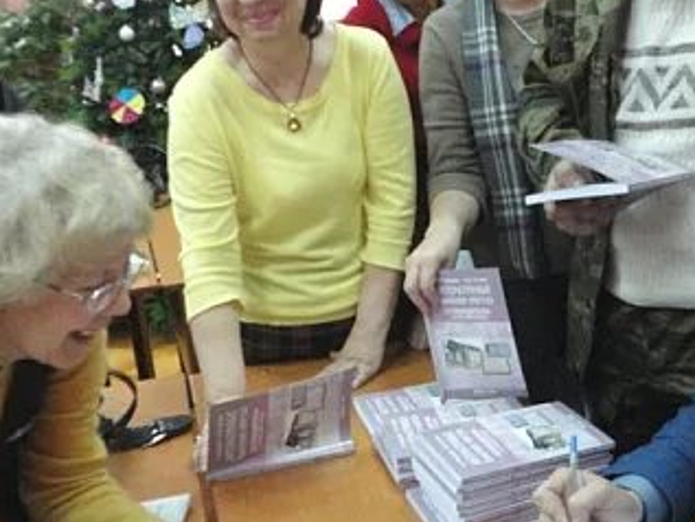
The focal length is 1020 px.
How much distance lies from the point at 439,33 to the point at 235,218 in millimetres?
589

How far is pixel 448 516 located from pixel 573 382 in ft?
1.62

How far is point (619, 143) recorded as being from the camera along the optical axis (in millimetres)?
1661

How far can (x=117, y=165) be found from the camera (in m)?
1.35

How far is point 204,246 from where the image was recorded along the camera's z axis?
1.78 meters

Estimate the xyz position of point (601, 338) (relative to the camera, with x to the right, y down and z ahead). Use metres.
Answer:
(0.45, 0.14, 1.77)

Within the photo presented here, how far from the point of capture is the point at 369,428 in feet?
5.52

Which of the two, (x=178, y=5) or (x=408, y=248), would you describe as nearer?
(x=408, y=248)

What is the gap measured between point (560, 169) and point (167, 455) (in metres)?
0.84

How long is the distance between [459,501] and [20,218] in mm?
646

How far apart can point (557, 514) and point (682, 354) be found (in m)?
0.51

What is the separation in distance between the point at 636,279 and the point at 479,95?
1.75ft

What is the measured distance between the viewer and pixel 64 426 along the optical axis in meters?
1.56

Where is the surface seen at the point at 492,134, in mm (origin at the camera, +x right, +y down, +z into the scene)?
(284, -247, 1978)

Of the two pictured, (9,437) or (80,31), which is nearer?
(9,437)

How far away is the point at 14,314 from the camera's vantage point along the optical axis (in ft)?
4.33

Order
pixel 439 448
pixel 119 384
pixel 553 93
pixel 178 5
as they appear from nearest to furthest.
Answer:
pixel 439 448, pixel 553 93, pixel 119 384, pixel 178 5

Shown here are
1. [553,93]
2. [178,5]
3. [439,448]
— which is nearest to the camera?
[439,448]

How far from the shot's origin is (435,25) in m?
2.07

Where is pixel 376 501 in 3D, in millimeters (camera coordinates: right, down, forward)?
(43, 344, 1497)

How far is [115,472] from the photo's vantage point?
1791 mm

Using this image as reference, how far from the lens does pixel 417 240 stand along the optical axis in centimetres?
210

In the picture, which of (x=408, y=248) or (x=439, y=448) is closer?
(x=439, y=448)
